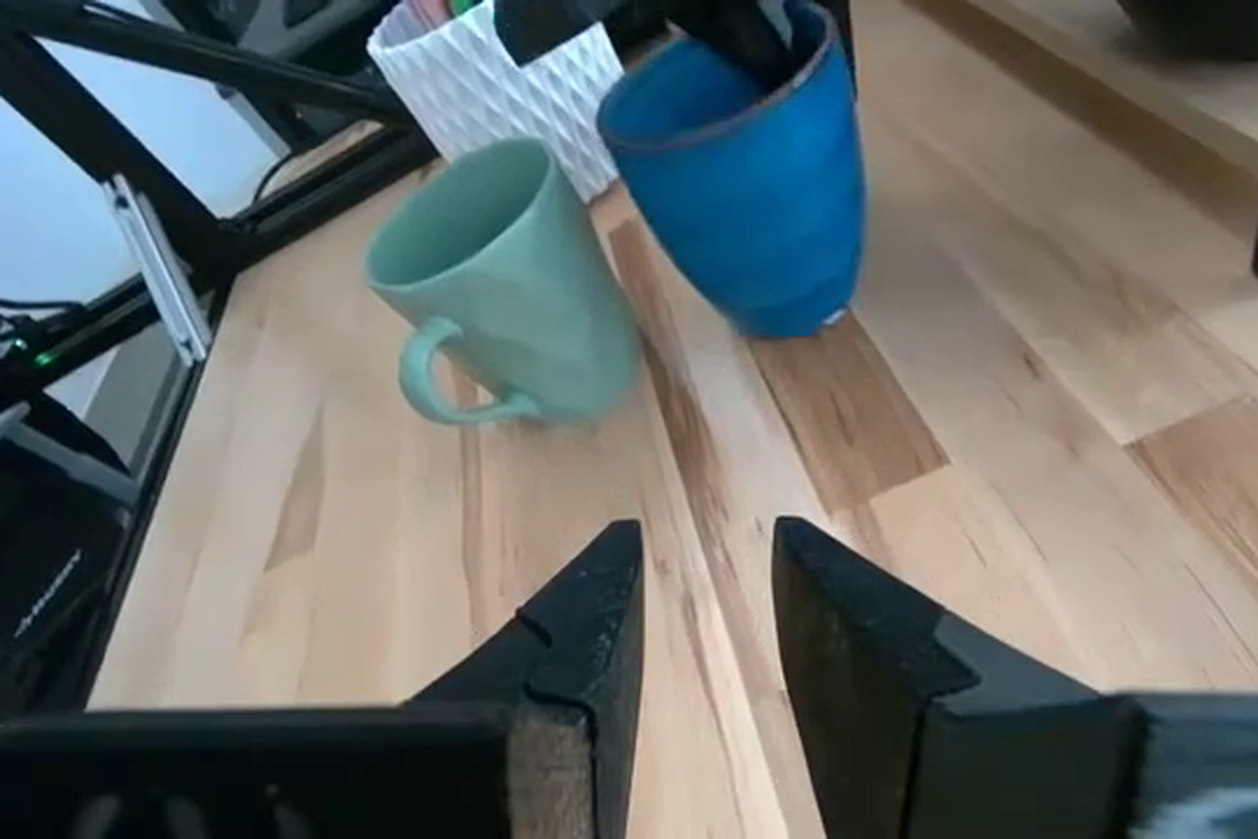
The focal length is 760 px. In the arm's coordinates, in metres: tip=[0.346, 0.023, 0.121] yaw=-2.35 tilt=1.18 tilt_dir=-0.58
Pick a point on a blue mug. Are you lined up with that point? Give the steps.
Blue mug: at (737, 154)
Going straight down, the gripper lands at: (904, 820)
Gap right in the image ≈ 0.009 m (measured in the arm's xy plane; from this camera angle, the point appears left of the landing spot)
Gap up in the image ≈ 0.161 m
Image right, in the arm's axes = (cos(yaw), sin(yaw)) = (cos(-2.35), sin(-2.35)) = (-0.703, -0.711)
Image up, in the arm's axes = (-sin(yaw), cos(yaw)) = (0.711, -0.703)
Move = gap right · image right + gap up · image up = 0.009 · (-0.703, -0.711) + 0.161 · (0.711, -0.703) = (0.108, -0.120) m
New position = tip + move = (0.346, 0.023) + (0.108, -0.120) = (0.454, -0.097) m
Distance to move = √(0.108² + (-0.120)²) = 0.161 m
Lined up (within 0.02 m)? 0.161 ≥ 0.02, so no
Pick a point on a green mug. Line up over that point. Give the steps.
Green mug: at (490, 269)
Going straight down, the gripper lands at: (904, 820)
Gap right in the image ≈ -0.085 m
Gap up in the image ≈ 0.165 m
Image right, in the arm's axes = (cos(yaw), sin(yaw)) = (cos(-2.35), sin(-2.35)) = (-0.703, -0.711)
Image up, in the arm's axes = (-sin(yaw), cos(yaw)) = (0.711, -0.703)
Move = gap right · image right + gap up · image up = -0.085 · (-0.703, -0.711) + 0.165 · (0.711, -0.703) = (0.177, -0.056) m
New position = tip + move = (0.346, 0.023) + (0.177, -0.056) = (0.523, -0.033) m
Distance to move = √(0.177² + (-0.056)²) = 0.186 m
Lined up before the move (within 0.02 m)? 0.186 ≥ 0.02, so no
